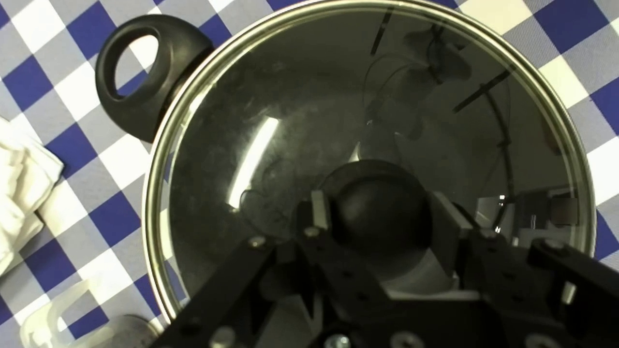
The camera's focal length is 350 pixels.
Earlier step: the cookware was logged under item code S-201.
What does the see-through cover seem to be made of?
Glass with a metal rim
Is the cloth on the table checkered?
Yes, the cloth has a checkered pattern.
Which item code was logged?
The logged item code was S-201.
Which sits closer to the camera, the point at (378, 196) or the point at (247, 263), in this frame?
point at (247, 263)
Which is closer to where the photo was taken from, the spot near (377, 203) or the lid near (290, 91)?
spot near (377, 203)
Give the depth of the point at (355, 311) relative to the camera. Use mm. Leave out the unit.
84
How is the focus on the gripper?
Somewhat blurry
